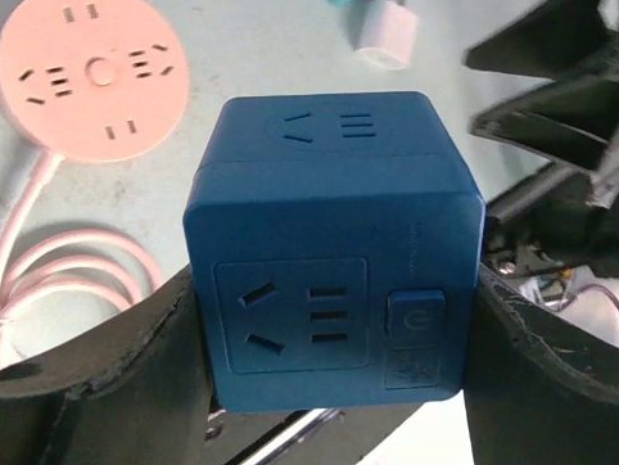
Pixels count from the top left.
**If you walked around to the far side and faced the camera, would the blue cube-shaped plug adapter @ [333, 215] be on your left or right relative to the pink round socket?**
left

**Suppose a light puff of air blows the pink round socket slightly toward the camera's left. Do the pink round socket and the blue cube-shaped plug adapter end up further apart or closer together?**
further apart

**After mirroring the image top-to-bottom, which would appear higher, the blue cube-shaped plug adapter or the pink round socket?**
the blue cube-shaped plug adapter

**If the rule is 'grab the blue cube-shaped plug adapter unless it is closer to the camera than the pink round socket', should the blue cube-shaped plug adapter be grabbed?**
no

